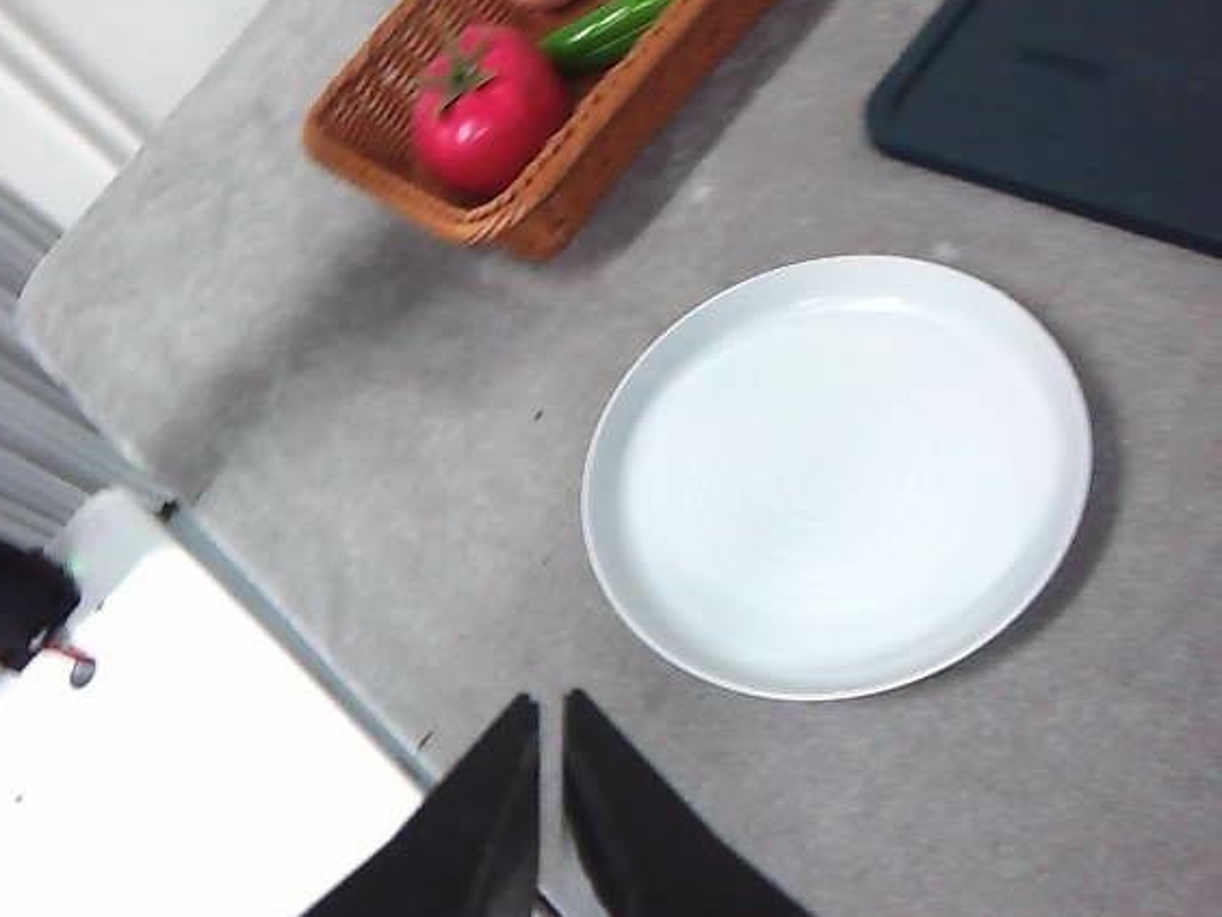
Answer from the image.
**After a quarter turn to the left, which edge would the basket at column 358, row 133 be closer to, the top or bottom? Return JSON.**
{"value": "bottom"}

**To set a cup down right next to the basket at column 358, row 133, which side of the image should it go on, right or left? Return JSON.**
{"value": "left"}

